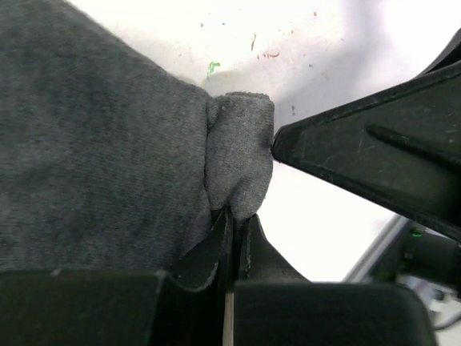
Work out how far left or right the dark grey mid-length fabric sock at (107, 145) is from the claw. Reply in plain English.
To line the gripper up with the dark grey mid-length fabric sock at (107, 145), it needs to move 4.8 centimeters to the left.

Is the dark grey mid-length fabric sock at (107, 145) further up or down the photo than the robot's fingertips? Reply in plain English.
In the photo, the dark grey mid-length fabric sock at (107, 145) appears further up.

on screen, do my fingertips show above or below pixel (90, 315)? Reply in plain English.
In the photo, the fingertips are above pixel (90, 315).

